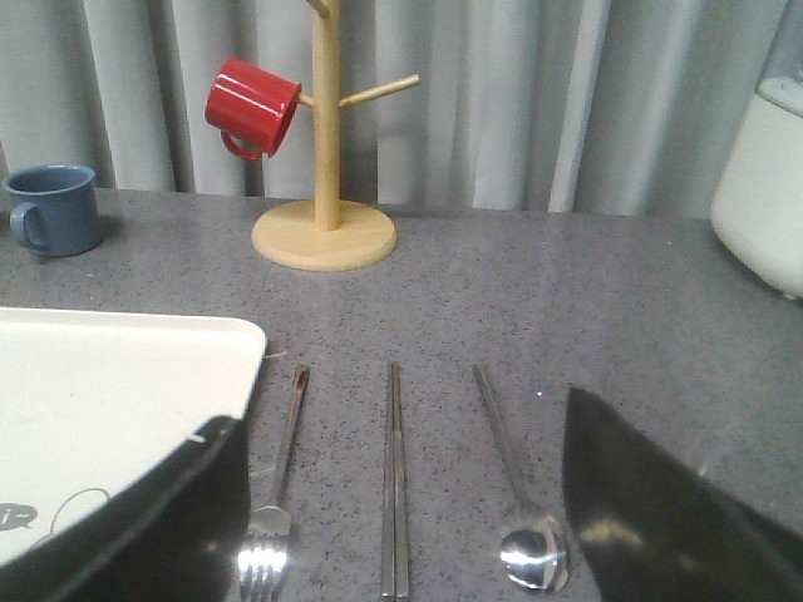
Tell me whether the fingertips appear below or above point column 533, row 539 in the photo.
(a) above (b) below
a
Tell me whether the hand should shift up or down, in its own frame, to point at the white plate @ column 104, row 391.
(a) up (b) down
b
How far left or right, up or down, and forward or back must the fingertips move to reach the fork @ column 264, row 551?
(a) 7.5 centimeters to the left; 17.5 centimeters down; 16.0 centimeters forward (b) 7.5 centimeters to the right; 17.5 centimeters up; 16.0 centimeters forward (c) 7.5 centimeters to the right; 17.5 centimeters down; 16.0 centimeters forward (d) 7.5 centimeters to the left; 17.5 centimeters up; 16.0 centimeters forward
a
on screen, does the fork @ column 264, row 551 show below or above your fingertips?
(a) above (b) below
b
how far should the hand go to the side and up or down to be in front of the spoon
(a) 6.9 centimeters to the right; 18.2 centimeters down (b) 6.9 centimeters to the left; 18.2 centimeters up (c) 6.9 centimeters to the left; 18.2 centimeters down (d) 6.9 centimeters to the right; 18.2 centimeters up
a
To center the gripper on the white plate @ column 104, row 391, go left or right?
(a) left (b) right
a
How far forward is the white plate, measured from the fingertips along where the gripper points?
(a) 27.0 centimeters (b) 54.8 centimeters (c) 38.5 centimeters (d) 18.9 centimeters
a
